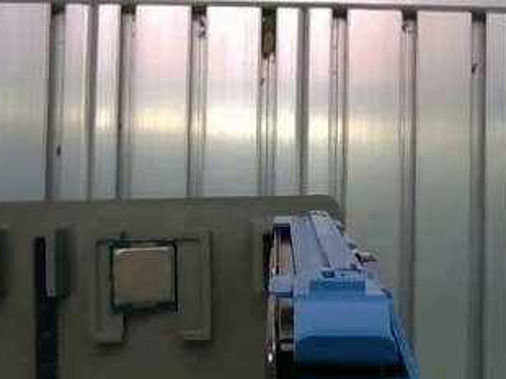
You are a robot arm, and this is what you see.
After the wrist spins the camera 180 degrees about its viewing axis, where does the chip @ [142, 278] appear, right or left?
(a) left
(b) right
b
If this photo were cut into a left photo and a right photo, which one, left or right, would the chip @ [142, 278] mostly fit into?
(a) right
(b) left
b
